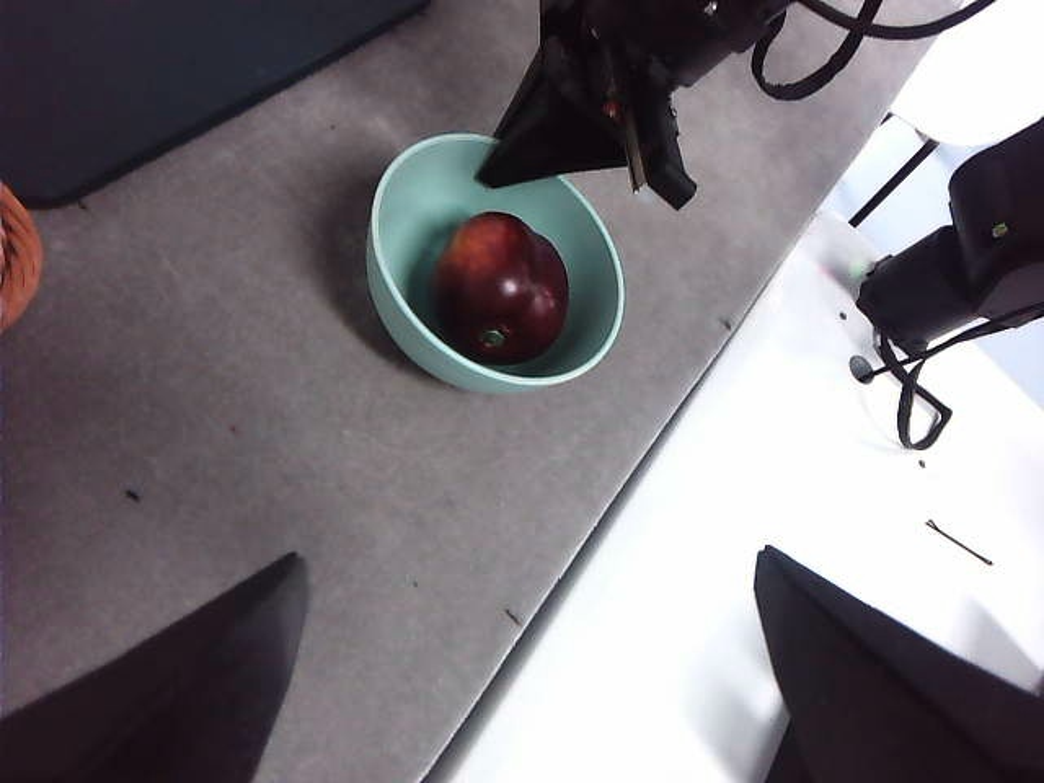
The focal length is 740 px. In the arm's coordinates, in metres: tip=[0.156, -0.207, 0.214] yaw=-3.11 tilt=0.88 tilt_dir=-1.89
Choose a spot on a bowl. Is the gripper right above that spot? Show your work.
Bowl: pixel (429, 191)
Going straight down, the gripper lands at: (347, 677)
Error right in the picture ≈ 0.008 m
Error up in the picture ≈ 0.205 m
Picture right, in the arm's axes = (cos(yaw), sin(yaw)) = (cos(-3.11), sin(-3.11)) = (-1.000, -0.032)
Picture up, in the arm's axes = (-sin(yaw), cos(yaw)) = (0.032, -1.000)
Move = error right · picture right + error up · picture up = 0.008 · (-1.000, -0.032) + 0.205 · (0.032, -1.000) = (-0.001, -0.205) m
Target = tip + move = (0.156, -0.207) + (-0.001, -0.205) = (0.155, -0.412) m
Distance to move = √((-0.001)² + (-0.205)²) = 0.205 m
Lined up (within 0.02 m)? 0.205 ≥ 0.02, so no
